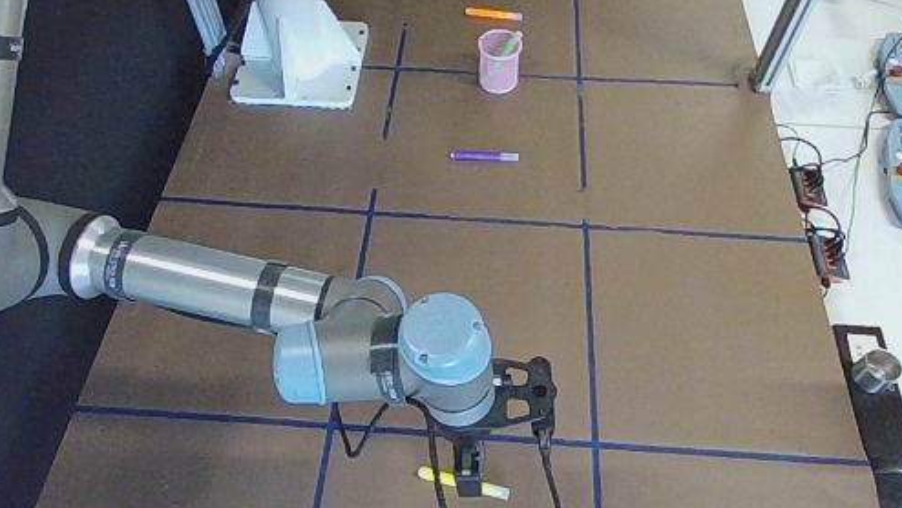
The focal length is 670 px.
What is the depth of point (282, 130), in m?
1.376
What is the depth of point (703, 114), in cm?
140.7
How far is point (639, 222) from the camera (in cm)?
124.7
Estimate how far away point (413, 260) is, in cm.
119.4
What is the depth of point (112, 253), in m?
0.723
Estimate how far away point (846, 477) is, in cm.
97.8
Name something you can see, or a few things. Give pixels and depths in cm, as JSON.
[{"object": "orange black connector module", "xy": [807, 181], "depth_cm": 138.7}, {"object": "purple highlighter pen", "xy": [490, 156], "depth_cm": 132.9}, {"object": "orange highlighter pen", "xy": [479, 11], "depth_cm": 158.7}, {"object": "steel cup", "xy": [875, 370], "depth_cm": 108.6}]
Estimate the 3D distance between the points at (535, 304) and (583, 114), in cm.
47.0
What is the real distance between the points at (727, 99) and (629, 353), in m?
0.659
